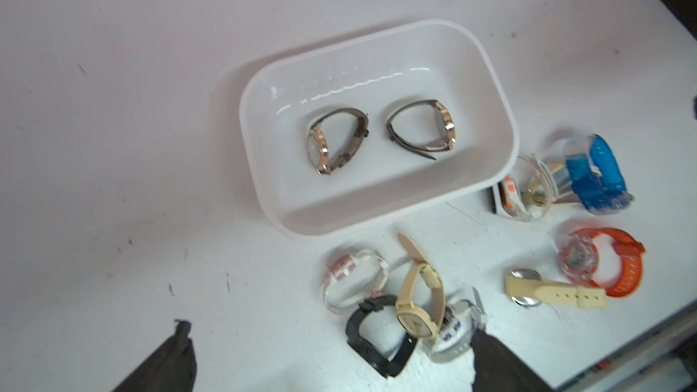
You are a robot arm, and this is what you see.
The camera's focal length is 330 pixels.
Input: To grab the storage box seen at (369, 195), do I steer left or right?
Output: For the storage box seen at (369, 195), it's right.
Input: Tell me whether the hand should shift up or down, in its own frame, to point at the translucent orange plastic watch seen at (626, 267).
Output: It's down in the gripper's frame.
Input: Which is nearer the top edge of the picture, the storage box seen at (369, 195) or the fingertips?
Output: The storage box seen at (369, 195) is nearer the top of the picture than the fingertips.
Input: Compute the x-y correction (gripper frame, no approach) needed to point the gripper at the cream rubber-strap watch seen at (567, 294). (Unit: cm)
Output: It's 20.5 cm to the right and 12.7 cm down.
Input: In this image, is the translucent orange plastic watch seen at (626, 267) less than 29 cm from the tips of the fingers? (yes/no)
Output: No.
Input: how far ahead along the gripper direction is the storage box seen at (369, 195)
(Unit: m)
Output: Roughly 0.233 m.
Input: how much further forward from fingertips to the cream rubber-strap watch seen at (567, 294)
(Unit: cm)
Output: About 14.1 cm along the axis.
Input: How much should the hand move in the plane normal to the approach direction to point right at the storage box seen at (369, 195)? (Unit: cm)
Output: In the tool frame, pointing the fingers straight at the storage box seen at (369, 195) calls for a shift of 4.4 cm to the right and 9.0 cm down.
